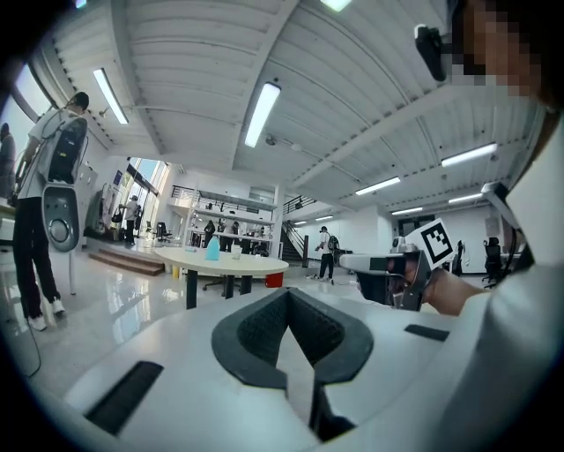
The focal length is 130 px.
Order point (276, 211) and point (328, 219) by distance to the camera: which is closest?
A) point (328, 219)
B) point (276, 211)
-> B
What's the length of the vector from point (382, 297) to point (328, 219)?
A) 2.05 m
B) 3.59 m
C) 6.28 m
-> C
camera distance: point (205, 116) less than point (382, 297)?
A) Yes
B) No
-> B
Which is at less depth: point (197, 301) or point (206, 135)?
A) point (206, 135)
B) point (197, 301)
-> B
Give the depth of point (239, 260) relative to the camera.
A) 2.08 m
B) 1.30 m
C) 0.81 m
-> C
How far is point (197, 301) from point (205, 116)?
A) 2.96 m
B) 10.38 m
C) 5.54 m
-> A
